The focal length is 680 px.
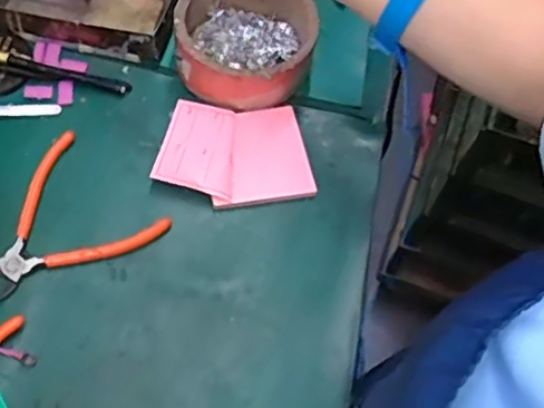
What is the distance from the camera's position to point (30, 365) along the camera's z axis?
18.95 inches

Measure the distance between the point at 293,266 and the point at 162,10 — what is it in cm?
25.1

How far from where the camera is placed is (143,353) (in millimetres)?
494

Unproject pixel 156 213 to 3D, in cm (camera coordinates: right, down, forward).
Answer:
(-9.8, 0.7, 54.9)

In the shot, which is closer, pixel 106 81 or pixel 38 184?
pixel 38 184

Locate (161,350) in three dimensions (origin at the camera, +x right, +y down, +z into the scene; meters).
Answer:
(-0.085, 0.107, 0.496)

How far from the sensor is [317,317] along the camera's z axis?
52.6cm

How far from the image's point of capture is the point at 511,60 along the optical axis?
0.434 meters

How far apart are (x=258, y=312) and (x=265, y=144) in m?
0.141

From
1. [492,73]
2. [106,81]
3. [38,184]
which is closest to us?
[492,73]

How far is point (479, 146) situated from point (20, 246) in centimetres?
59.6

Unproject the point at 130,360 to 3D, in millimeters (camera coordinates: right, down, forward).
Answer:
(-106, 114, 491)

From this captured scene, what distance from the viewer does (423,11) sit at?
0.447m

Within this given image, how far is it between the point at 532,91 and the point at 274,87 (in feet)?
0.683

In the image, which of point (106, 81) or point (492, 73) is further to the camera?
point (106, 81)

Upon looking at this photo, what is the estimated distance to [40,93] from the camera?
579 millimetres

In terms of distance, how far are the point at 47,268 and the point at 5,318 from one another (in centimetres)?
4.8

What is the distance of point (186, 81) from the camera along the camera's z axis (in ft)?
1.906

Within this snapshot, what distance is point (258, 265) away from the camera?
21.21 inches

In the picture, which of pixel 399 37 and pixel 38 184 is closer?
pixel 399 37

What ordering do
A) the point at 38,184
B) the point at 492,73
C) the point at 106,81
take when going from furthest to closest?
1. the point at 106,81
2. the point at 38,184
3. the point at 492,73

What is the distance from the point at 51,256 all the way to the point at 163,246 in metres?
0.088

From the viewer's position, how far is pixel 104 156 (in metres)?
0.563
